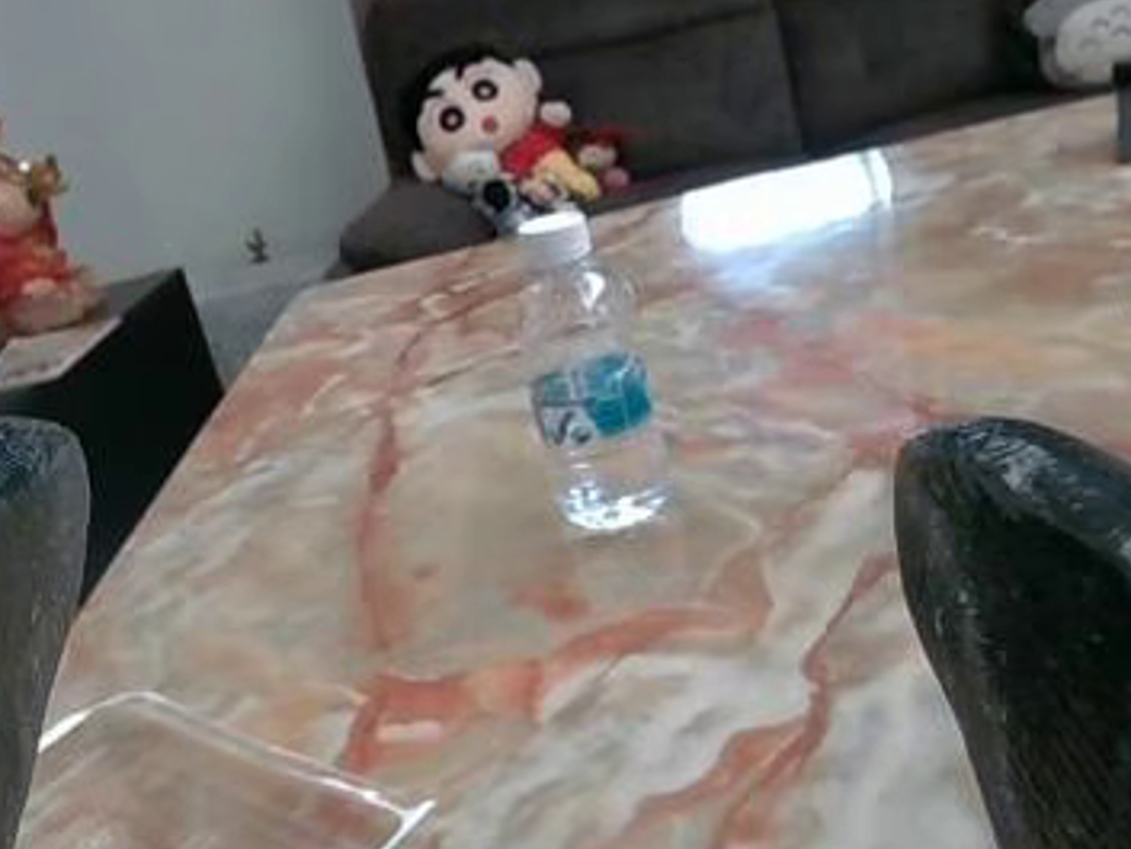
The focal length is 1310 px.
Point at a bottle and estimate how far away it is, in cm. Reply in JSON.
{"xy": [594, 402], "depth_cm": 55.8}
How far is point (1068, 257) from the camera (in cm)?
74.8
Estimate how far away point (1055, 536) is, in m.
0.076
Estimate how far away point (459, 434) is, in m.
0.752
